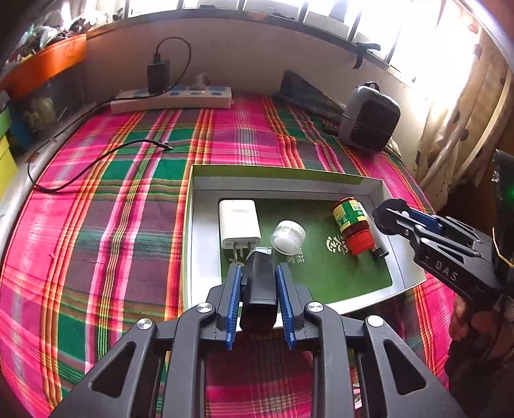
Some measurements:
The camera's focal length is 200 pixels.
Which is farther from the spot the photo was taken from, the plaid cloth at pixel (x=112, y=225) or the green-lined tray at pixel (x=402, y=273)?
green-lined tray
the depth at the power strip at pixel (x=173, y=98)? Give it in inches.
11.9
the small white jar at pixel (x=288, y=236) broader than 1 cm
Yes.
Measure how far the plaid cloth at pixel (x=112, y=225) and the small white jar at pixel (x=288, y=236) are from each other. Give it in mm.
169
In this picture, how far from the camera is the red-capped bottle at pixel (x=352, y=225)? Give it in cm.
18.1
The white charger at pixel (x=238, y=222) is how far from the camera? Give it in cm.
16.5
